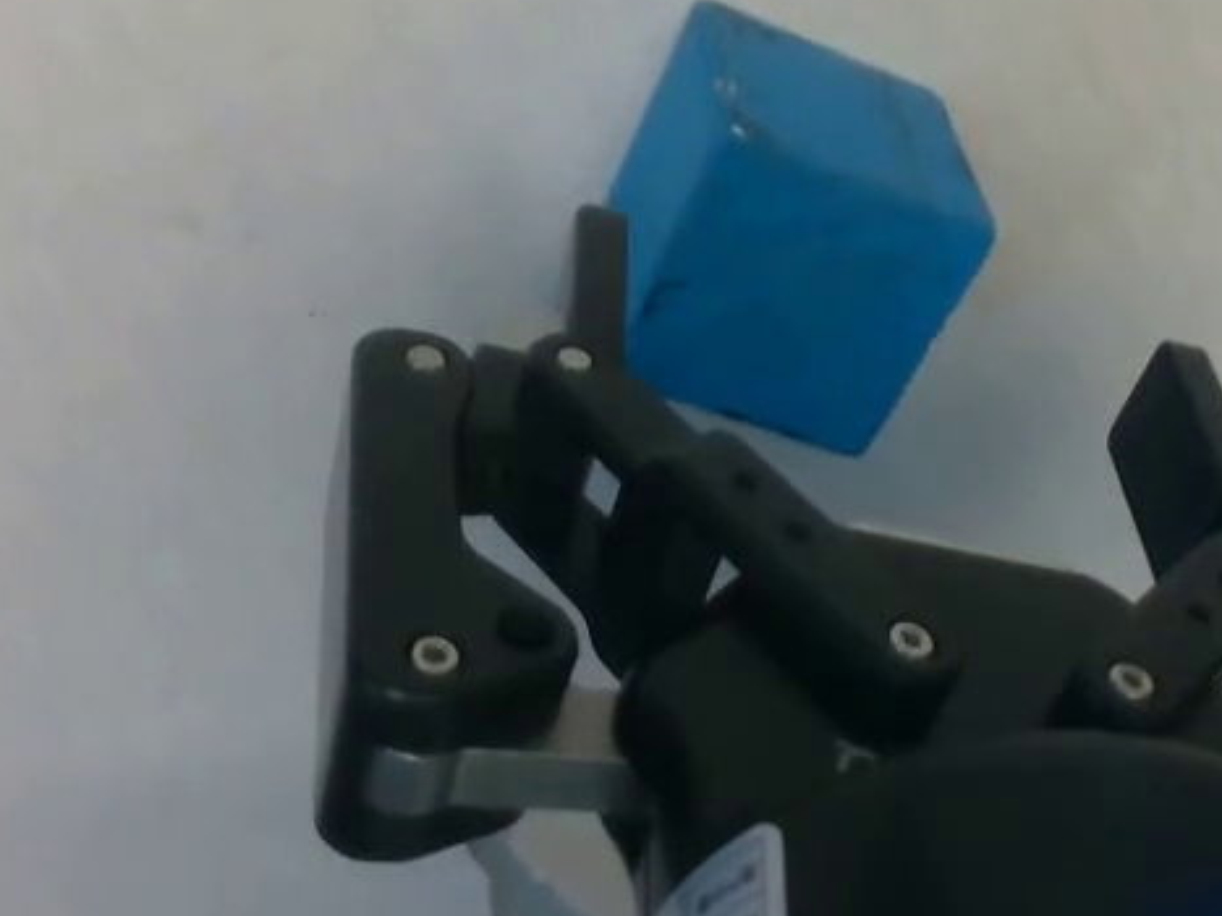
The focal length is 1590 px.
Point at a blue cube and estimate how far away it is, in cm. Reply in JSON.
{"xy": [799, 192], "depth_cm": 24.0}
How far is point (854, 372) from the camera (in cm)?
26.3
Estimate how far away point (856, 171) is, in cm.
24.3
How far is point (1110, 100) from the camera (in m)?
0.291
